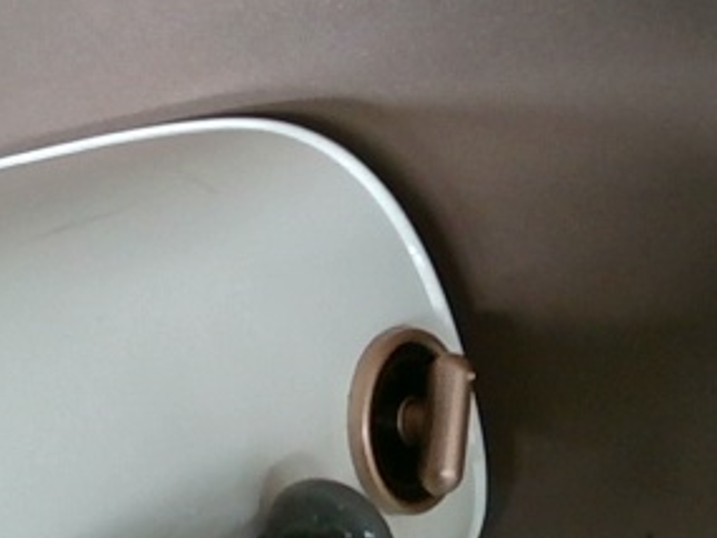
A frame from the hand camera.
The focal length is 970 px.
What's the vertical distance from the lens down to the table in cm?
~20 centimeters
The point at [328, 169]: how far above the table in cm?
~2 centimeters
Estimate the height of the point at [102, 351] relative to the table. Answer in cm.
~10 centimeters
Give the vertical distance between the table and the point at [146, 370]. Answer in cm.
~9 centimeters
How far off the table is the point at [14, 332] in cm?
~11 centimeters
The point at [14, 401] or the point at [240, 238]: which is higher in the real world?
the point at [14, 401]
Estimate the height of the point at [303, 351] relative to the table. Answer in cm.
~6 centimeters
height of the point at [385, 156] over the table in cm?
~0 centimeters
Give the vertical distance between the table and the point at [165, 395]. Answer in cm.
~9 centimeters
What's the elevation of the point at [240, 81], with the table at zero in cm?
~0 centimeters
